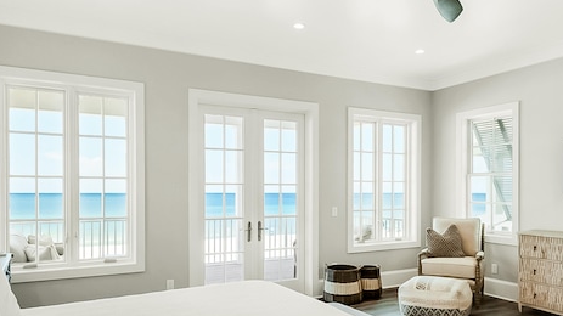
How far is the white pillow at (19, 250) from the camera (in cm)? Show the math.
Edges: (18, 234), (18, 263)
Physical span ≈ 25.8 cm
Span in the image = 263 - 234 = 29 px
Focal length ≈ 440 px
Depth = focal length * physical span / span in the image = 440 * 25.8 / 29 = 391.4 cm
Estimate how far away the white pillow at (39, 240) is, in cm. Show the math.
Edges: (27, 240), (53, 240)
Physical span ≈ 23.4 cm
Span in the image = 53 - 27 = 26 px
Depth = focal length * physical span / span in the image = 440 * 23.4 / 26 = 396.0 cm
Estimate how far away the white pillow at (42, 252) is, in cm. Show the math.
Edges: (26, 255), (60, 255)
Physical span ≈ 31.1 cm
Span in the image = 60 - 26 = 34 px
Depth = focal length * physical span / span in the image = 440 * 31.1 / 34 = 402.5 cm
